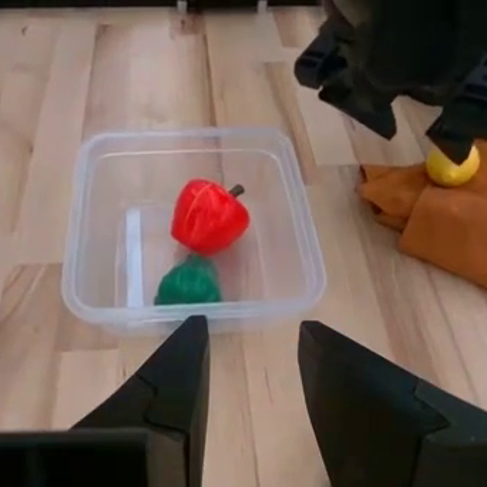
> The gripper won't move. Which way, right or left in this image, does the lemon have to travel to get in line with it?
left
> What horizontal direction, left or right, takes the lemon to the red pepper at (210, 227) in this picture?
left
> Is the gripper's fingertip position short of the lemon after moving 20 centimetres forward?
yes
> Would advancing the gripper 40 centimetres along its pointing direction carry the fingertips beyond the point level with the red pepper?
yes
